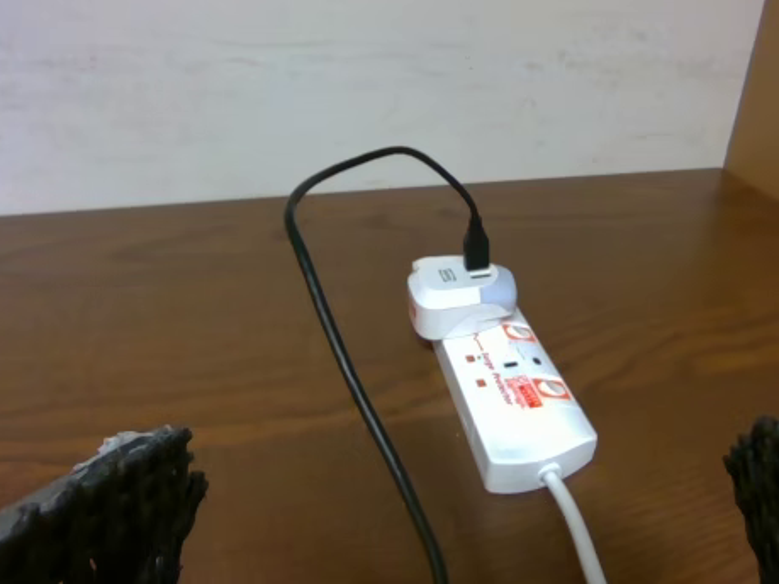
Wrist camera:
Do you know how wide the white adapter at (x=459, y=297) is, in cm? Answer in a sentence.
The white adapter at (x=459, y=297) measures 6.8 cm across.
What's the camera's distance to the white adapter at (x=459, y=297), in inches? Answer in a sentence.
The white adapter at (x=459, y=297) has a depth from the camera of 13.7 in.
